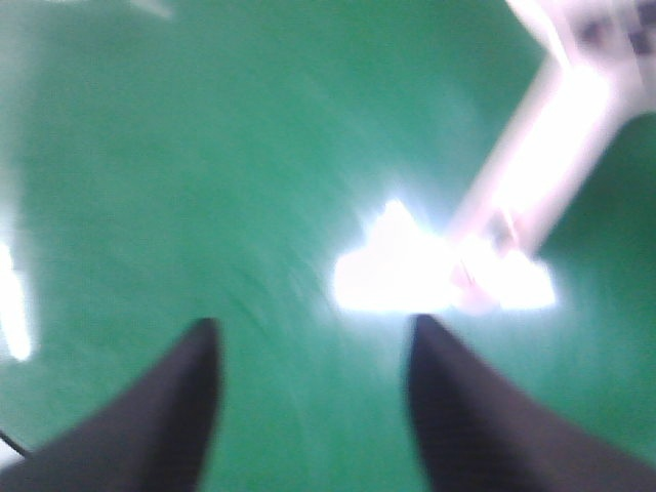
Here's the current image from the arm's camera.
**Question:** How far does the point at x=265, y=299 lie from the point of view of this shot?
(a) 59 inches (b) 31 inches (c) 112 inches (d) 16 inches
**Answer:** (d) 16 inches

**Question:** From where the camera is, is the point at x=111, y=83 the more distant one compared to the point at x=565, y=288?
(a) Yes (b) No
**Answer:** (a) Yes

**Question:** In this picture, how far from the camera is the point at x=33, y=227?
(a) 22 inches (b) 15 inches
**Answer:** (a) 22 inches

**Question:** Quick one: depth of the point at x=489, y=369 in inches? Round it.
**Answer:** 4 inches

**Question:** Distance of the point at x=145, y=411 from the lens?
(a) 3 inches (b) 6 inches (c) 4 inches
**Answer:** (a) 3 inches

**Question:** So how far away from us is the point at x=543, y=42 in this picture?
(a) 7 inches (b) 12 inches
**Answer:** (b) 12 inches

